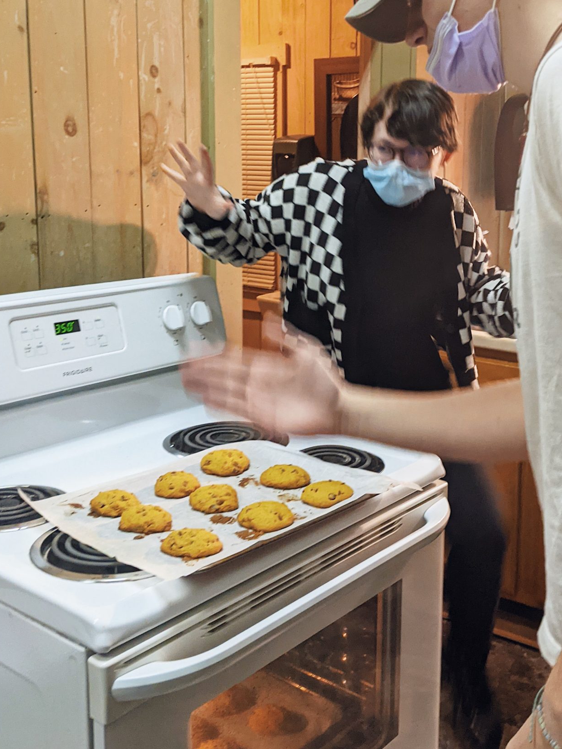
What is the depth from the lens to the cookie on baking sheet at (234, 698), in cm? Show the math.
Opposite edges: (210, 715), (255, 689)
Actual size parallel to the image plane: about 7.0 cm
Apparent size = sqrt((255 - 210)^2 + (715 - 689)^2) = 52 px
Focal length: about 830 px
Depth = focal length * actual size / apparent size = 830 * 7.0 / 52 = 111.7 cm
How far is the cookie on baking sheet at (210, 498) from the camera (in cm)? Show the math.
Opposite edges: (189, 502), (237, 495)
Actual size parallel to the image plane: about 6.3 cm
Apparent size = sqrt((237 - 189)^2 + (502 - 495)^2) = 49 px
Depth = focal length * actual size / apparent size = 830 * 6.3 / 49 = 106.7 cm
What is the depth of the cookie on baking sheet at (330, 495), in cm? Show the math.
Opposite edges: (300, 498), (352, 489)
Actual size parallel to the image plane: about 7.1 cm
Apparent size = sqrt((352 - 300)^2 + (498 - 489)^2) = 53 px
Depth = focal length * actual size / apparent size = 830 * 7.1 / 53 = 111.2 cm
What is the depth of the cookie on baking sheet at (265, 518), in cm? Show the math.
Opposite edges: (236, 520), (294, 515)
Actual size parallel to the image plane: about 7.2 cm
Apparent size = sqrt((294 - 236)^2 + (520 - 515)^2) = 58 px
Depth = focal length * actual size / apparent size = 830 * 7.2 / 58 = 103.0 cm
